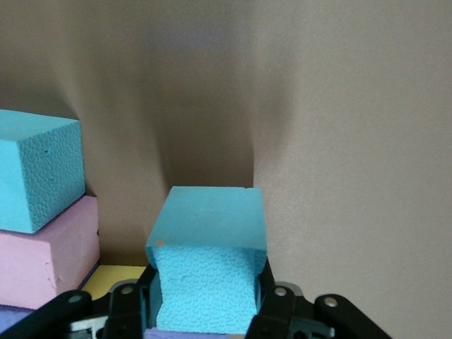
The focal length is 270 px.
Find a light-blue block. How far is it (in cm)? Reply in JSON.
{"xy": [41, 157], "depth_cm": 16.3}
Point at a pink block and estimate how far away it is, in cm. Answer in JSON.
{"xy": [44, 264], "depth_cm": 17.3}
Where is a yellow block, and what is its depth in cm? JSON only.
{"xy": [107, 275], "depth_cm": 23.3}
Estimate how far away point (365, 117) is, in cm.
18.3
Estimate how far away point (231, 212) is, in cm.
14.5
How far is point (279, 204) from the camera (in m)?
0.211
